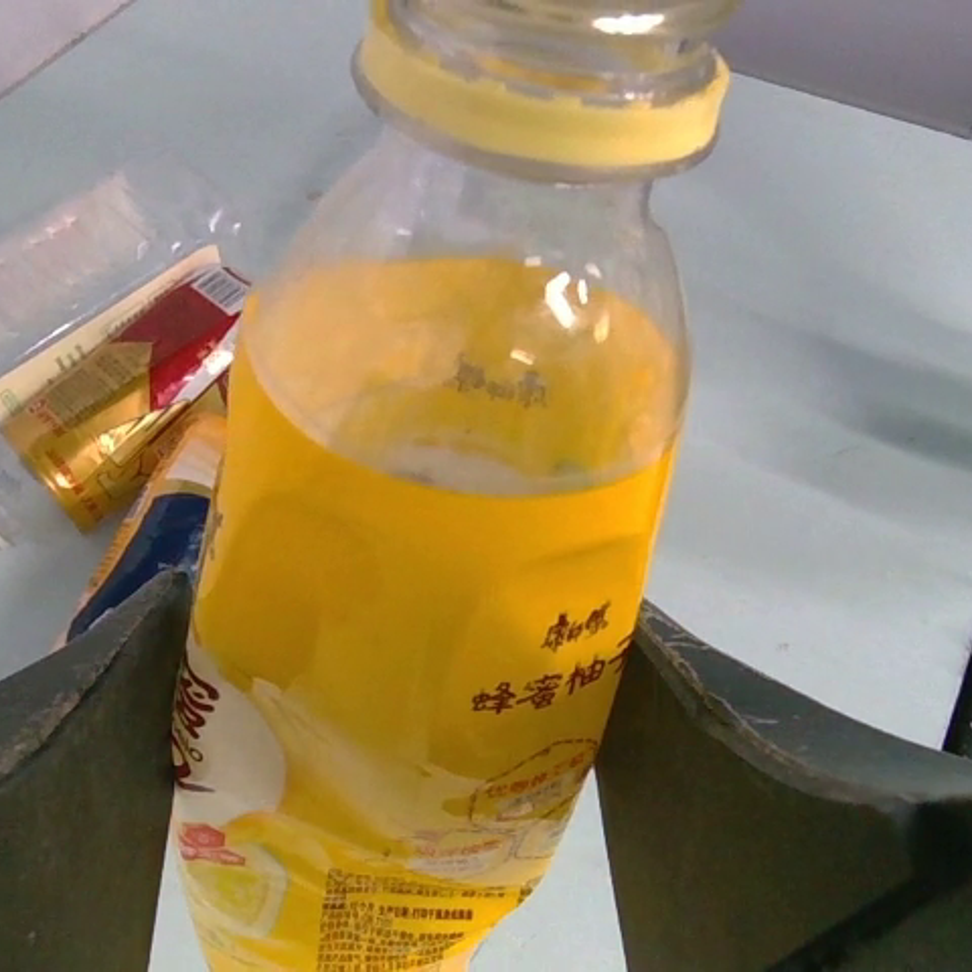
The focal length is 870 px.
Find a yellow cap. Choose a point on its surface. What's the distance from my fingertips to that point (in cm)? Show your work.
Where the fingertips would meet: at (396, 591), depth ~ 14.9 cm
Yellow cap: at (545, 126), depth ~ 7.9 cm
Forward = object depth - fingertip depth = 7.9 - 14.9 = -7.0 cm
Right of the fingertips ~ 1.5 cm
Down from the fingertips ~ -5.1 cm
Total distance = sqrt(forward**2 + right**2 + down**2) = sqrt((-7.0)**2 + 1.5**2 + (-5.1)**2) = 8.8 cm
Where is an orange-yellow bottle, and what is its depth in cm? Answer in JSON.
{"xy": [460, 369], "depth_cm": 8.9}
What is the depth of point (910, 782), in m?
0.062
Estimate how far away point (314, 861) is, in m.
0.123
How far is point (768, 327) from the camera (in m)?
0.485
